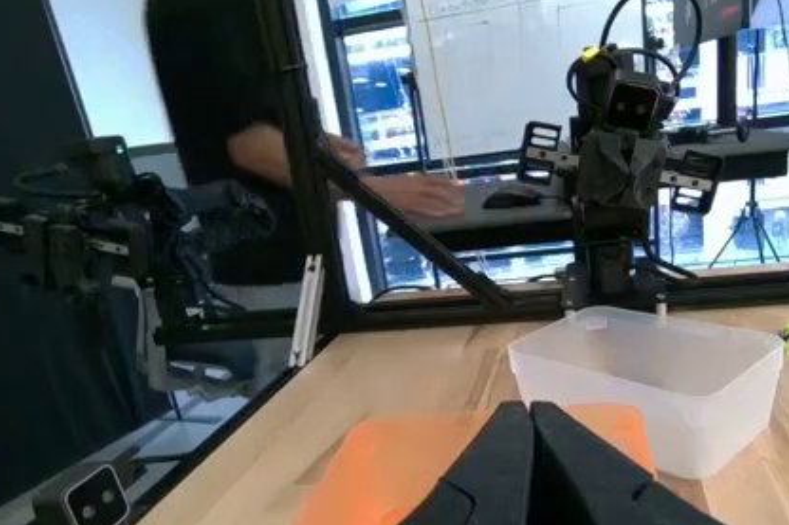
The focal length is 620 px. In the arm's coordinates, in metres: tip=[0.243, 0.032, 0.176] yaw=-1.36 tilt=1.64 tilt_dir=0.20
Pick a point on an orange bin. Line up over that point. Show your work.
Orange bin: pixel (399, 452)
Where the gripper would land: below the image
Error right in the image ~ -0.080 m
Error up in the image ~ 0.277 m
Image right, in the arm's axes = (cos(yaw), sin(yaw)) = (cos(-1.36), sin(-1.36)) = (0.209, -0.978)
Image up, in the arm's axes = (-sin(yaw), cos(yaw)) = (0.978, 0.209)
Move = error right * image right + error up * image up = -0.080 * (0.209, -0.978) + 0.277 * (0.978, 0.209) = (0.254, 0.136) m
Goal = tip + move = (0.243, 0.032) + (0.254, 0.136) = (0.497, 0.168) m
Distance to move = sqrt(0.254**2 + 0.136**2) = 0.288 m
Lined up before moving (within 0.02 m)? 0.288 >= 0.02, so no
